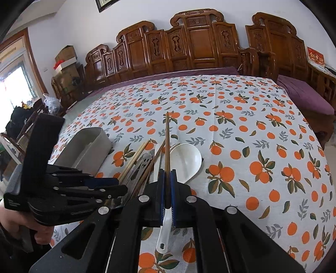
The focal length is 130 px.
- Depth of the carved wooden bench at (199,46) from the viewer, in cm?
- 94.1 centimetres
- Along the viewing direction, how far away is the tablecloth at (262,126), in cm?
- 23.7 centimetres
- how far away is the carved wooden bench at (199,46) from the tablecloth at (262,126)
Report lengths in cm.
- 111.0 centimetres
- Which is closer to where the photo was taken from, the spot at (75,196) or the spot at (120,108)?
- the spot at (75,196)
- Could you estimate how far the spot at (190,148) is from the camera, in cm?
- 21.4 centimetres
